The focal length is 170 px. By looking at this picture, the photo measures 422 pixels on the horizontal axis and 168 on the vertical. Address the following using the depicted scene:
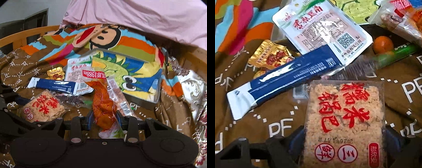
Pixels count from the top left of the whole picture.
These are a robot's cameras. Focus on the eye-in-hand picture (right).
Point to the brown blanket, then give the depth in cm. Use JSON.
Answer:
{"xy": [411, 94], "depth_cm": 17.0}

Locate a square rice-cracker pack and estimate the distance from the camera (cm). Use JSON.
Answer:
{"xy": [344, 125], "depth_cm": 13.2}

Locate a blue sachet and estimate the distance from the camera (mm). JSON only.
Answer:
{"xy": [289, 76], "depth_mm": 224}

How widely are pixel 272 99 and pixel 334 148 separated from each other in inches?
4.86

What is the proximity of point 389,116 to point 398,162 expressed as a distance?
0.109 meters

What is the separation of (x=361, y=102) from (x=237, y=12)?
0.385m

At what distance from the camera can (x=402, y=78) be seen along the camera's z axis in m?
0.190

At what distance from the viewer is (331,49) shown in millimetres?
245

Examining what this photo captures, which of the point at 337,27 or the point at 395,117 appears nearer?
the point at 395,117

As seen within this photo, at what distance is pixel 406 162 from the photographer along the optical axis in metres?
0.063

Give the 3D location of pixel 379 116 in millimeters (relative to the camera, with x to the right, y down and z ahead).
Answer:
(50, 27, 132)

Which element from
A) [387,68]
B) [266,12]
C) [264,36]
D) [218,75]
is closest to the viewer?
[387,68]

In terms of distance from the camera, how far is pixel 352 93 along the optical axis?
0.148 meters

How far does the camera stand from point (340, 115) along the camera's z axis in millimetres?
137

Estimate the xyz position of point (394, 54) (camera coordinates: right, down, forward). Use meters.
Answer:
(0.107, -0.043, 0.220)

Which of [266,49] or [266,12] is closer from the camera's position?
[266,49]

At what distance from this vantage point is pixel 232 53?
0.325m

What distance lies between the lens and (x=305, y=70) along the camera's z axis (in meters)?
0.228

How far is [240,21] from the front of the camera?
347 mm
